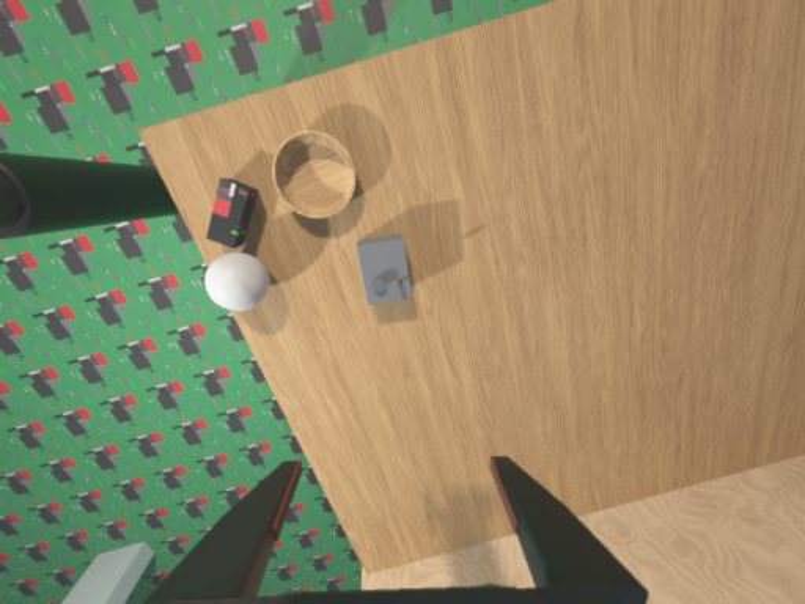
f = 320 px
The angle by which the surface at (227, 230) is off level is 0°.
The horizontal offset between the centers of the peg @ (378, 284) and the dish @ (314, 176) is 0.133 m.
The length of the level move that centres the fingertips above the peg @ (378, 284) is 0.017 m.
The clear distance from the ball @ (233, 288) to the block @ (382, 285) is 0.109 m.
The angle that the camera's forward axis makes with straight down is 20°.
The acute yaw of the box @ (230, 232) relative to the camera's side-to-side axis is 67°.
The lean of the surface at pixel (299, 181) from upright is 89°.
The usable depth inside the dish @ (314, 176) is 0.024 m.
